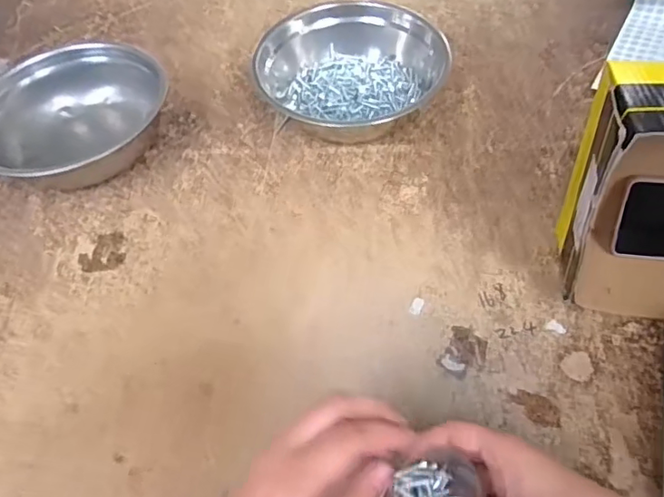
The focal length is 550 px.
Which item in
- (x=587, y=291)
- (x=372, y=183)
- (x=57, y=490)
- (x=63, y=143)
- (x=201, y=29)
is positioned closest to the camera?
(x=57, y=490)

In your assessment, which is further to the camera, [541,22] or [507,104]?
[541,22]

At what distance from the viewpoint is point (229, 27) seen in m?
0.752

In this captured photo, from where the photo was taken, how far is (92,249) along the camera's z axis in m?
0.555

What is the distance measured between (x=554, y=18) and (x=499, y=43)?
0.095 meters

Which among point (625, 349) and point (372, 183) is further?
point (372, 183)

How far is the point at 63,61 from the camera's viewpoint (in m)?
0.629

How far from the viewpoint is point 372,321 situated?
1.583 feet

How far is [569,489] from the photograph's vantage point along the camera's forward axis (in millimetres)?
313

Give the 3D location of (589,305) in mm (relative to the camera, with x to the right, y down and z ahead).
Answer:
(226, 50, 468)

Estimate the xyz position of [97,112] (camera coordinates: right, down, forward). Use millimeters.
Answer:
(-278, -163, 669)

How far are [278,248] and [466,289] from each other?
0.599 feet

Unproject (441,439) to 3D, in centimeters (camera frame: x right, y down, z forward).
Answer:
(7.5, 12.9, 37.5)

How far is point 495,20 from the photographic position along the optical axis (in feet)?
2.351

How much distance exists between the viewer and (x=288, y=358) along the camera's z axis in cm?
47.1

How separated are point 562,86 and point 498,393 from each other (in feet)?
1.287

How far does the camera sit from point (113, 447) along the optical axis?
444 millimetres

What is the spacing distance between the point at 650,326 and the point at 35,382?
517 mm

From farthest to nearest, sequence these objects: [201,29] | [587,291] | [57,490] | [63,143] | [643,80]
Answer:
1. [201,29]
2. [63,143]
3. [587,291]
4. [57,490]
5. [643,80]

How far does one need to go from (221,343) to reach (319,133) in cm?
25.7

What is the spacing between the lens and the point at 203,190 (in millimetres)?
586

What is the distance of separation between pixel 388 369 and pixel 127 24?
0.627 metres

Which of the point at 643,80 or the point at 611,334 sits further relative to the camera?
the point at 611,334
